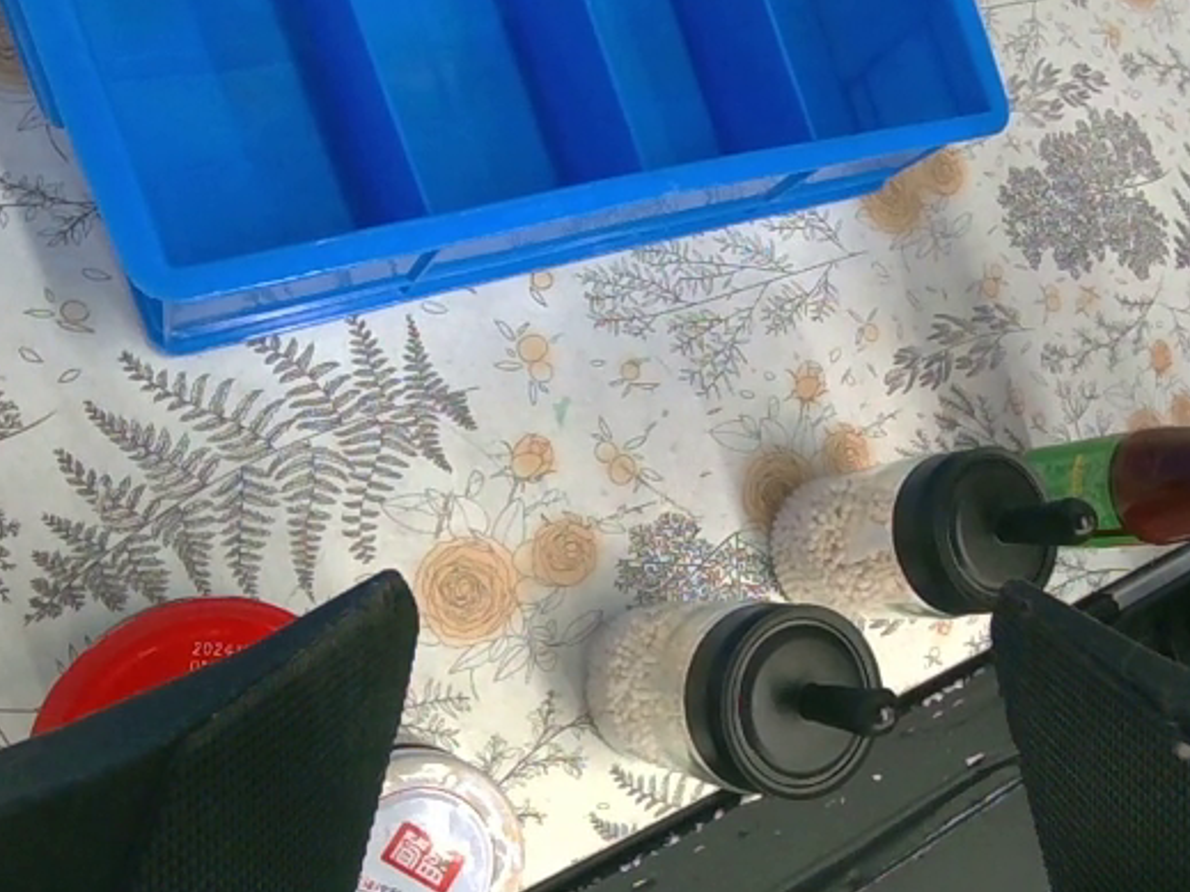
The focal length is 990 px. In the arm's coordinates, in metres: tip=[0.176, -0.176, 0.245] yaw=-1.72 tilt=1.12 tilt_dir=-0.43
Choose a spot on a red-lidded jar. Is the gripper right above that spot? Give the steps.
Red-lidded jar: pixel (184, 634)
Spot straight below the gripper: (388, 617)
Gap right in the image ≈ -0.067 m
Gap up in the image ≈ -0.007 m
Image right, in the arm's axes = (cos(yaw), sin(yaw)) = (cos(-1.72), sin(-1.72)) = (-0.149, -0.989)
Image up, in the arm's axes = (-sin(yaw), cos(yaw)) = (0.989, -0.149)
Move = gap right × image right + gap up × image up = -0.067 × (-0.149, -0.989) + (-0.007) × (0.989, -0.149) = (0.003, 0.067) m
Goal = tip + move = (0.176, -0.176) + (0.003, 0.067) = (0.179, -0.109) m
Length of the move = √(0.003² + 0.067²) = 0.067 m
Lined up (within 0.02 m)? 0.067 ≥ 0.02, so no
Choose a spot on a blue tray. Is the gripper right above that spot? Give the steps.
Blue tray: pixel (434, 113)
Spot straight below the gripper: (388, 617)
Gap right in the image ≈ 0.004 m
Gap up in the image ≈ 0.194 m
Image right, in the arm's axes = (cos(yaw), sin(yaw)) = (cos(-1.72), sin(-1.72)) = (-0.149, -0.989)
Image up, in the arm's axes = (-sin(yaw), cos(yaw)) = (0.989, -0.149)
Move = gap right × image right + gap up × image up = 0.004 × (-0.149, -0.989) + 0.194 × (0.989, -0.149) = (0.191, -0.033) m
Goal = tip + move = (0.176, -0.176) + (0.191, -0.033) = (0.367, -0.209) m
Length of the move = √(0.191² + (-0.033)²) = 0.194 m
Lined up (within 0.02 m)? 0.194 ≥ 0.02, so no
